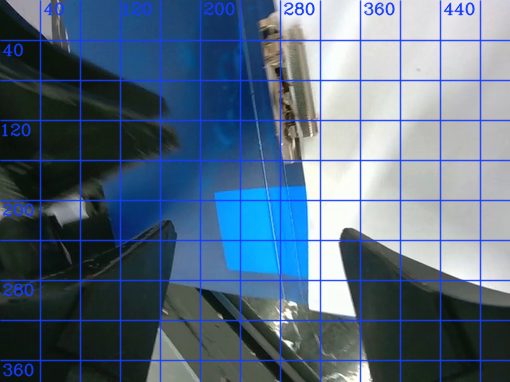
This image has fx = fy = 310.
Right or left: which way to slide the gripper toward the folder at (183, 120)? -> left
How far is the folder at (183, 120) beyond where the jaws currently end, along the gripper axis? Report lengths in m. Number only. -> 0.159
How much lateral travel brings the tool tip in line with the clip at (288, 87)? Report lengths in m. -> 0.022 right
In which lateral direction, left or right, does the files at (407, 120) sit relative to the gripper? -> right
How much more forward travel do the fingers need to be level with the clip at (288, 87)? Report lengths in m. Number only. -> 0.103
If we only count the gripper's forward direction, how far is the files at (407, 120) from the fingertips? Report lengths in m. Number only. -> 0.052
